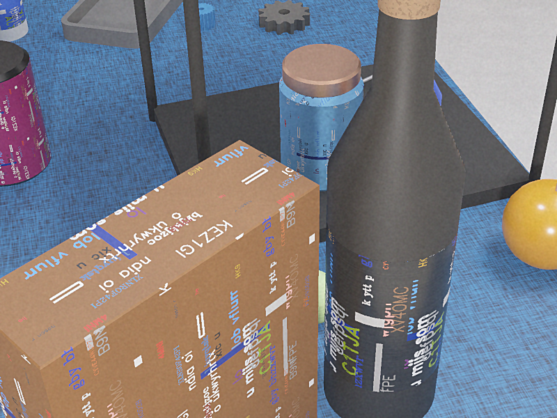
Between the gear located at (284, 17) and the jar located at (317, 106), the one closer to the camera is the jar.
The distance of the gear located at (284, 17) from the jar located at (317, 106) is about 34cm.
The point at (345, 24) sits 102cm from the camera.
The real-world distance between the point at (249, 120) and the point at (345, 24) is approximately 24cm.
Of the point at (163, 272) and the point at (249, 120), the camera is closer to the point at (163, 272).
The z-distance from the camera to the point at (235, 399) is 49cm.
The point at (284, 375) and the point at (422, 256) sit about 11cm from each other.
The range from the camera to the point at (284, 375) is 51cm.
